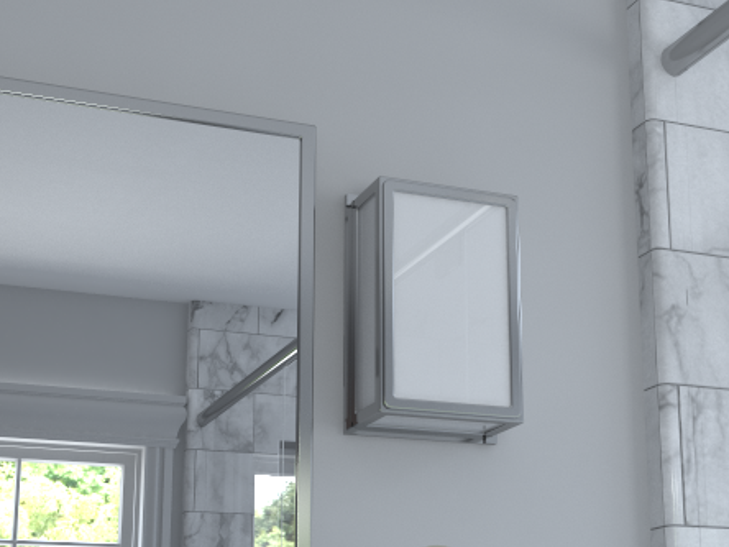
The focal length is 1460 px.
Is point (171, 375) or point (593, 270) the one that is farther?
point (593, 270)

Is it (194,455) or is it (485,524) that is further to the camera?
(485,524)

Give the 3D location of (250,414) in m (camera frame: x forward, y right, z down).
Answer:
(1.47, -0.11, 0.14)

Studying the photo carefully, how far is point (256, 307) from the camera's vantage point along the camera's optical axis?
59.3 inches

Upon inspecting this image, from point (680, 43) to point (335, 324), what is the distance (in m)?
0.55

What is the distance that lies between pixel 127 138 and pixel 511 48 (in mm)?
493

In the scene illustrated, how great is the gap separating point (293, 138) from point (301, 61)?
0.35 feet

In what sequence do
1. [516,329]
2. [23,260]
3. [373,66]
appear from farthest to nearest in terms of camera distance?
[373,66]
[516,329]
[23,260]

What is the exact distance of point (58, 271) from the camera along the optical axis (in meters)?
1.44

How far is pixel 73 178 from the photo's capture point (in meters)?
1.48

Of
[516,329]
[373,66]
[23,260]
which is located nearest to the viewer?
[23,260]

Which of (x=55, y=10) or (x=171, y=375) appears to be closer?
(x=171, y=375)

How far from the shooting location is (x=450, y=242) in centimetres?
153

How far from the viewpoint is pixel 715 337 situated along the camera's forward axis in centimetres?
525

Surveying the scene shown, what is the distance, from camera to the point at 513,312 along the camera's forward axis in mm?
1534

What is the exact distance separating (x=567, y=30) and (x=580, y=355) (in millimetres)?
406

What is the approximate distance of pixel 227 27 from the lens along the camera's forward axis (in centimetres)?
161

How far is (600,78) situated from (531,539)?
576 millimetres

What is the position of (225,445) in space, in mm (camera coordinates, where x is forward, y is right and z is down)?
(1452, -138, 172)

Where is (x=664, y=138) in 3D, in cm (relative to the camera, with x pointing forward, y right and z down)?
(173, 36, -16)

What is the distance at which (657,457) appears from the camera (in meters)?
1.63

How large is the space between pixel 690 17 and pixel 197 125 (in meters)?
0.65

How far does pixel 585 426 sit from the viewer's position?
163 cm
